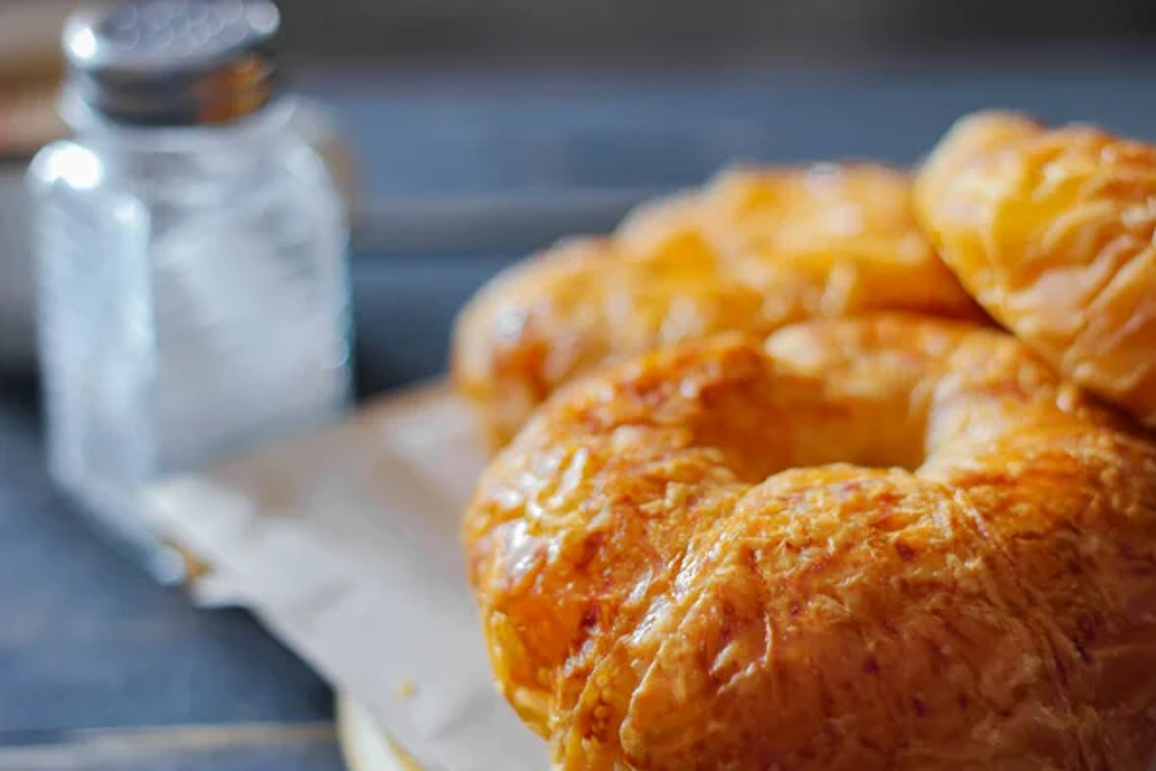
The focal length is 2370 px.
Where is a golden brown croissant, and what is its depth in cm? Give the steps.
Pixel: (698, 280)
Edge pixels: (455, 349), (914, 218)
Size in pixels = √((914 − 455)² + (349 − 218)²) = 477 px
True size ≈ 10.5 cm
Depth = focal length × true size ÷ size in pixels = 2370 × 10.5 ÷ 477 = 52.2 cm
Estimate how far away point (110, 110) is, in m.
0.529
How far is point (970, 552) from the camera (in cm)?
41.0
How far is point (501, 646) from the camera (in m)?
0.422
